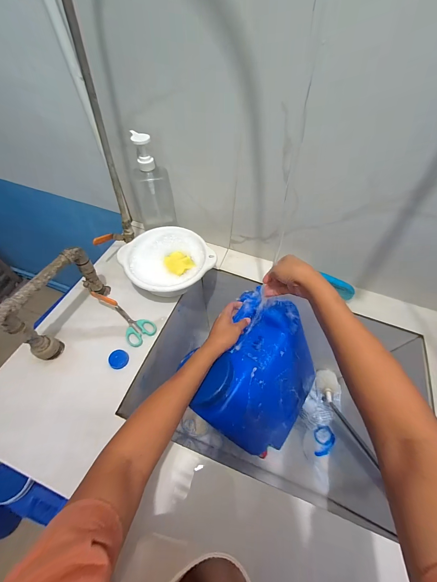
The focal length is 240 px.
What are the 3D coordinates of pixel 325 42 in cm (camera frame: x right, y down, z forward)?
(15.6, -36.3, 34.5)

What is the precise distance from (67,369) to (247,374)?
0.385 meters

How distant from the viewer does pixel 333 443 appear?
79.1 cm

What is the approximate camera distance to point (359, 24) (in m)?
0.328

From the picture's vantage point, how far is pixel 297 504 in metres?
0.402

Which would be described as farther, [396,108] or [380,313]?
[380,313]

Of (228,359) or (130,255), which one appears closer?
(228,359)

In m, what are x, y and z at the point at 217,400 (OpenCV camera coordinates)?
(-0.002, 0.207, 0.446)

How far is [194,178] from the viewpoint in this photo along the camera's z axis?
57.6 centimetres

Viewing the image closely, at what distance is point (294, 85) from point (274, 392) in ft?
1.906

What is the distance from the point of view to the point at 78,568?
7.16 inches

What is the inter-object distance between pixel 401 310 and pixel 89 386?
77.6cm

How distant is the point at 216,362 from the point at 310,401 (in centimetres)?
56.9

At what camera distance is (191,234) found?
1.991 feet

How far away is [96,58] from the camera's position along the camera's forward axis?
17.63 inches

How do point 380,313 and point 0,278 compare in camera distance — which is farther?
point 0,278

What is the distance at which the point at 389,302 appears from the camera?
2.063 ft

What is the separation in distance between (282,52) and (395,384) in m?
0.486

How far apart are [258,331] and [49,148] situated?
1.192 m

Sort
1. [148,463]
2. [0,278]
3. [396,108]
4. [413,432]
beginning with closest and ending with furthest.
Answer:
[413,432], [148,463], [396,108], [0,278]

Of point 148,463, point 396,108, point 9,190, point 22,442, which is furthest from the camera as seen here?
point 9,190

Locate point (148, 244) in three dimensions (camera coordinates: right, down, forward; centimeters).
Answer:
(-17.6, -11.9, 60.0)

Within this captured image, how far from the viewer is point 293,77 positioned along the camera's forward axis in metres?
0.378
